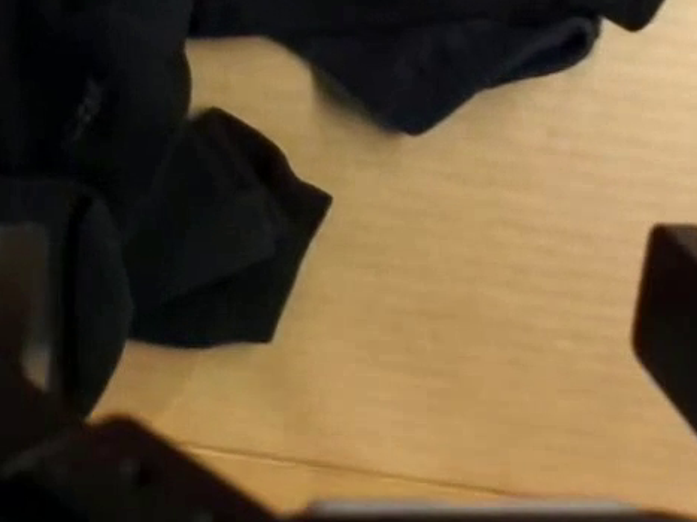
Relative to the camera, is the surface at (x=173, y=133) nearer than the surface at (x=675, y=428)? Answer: yes
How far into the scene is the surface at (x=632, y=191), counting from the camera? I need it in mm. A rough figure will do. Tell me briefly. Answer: Close to 365 mm.
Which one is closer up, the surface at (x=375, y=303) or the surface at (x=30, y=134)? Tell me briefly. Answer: The surface at (x=30, y=134) is in front.
